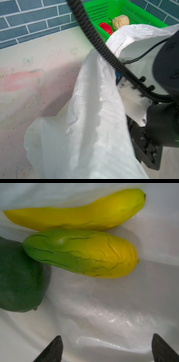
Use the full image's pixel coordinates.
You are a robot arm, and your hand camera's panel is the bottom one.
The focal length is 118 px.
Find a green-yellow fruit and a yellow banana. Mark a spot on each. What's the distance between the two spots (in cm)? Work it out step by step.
Green-yellow fruit: at (80, 252), depth ≈ 11.5 cm
Yellow banana: at (80, 217), depth ≈ 12.9 cm
Difference across the image ≈ 3.9 cm
Depth difference = 12.9 − 11.5 = 1.4 cm
Total distance = √(difference across the image² + depth difference²) = √(3.9² + 1.4²) = 4.1 cm
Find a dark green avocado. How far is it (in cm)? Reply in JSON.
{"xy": [8, 274], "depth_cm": 11.9}
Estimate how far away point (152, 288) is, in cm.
14.8
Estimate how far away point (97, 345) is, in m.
0.16
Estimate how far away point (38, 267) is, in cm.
14.0
